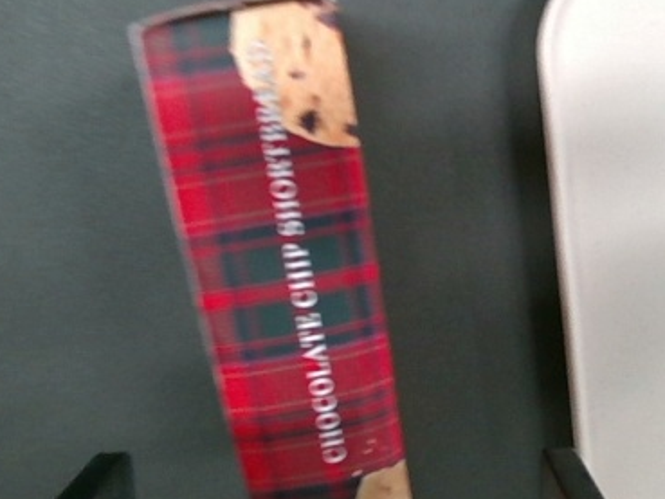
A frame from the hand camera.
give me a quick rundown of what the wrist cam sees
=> A red tartan box of chocolate chip shortbread lies on a dark grey surface, slightly tilted. A white object with a rounded corner runs along the right edge. Dark gripper tips poke in at the bottom left and bottom right.
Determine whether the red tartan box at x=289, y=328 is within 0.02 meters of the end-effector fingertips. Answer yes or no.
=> No.
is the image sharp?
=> No, it's a bit blurry
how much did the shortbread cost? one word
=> Unknown
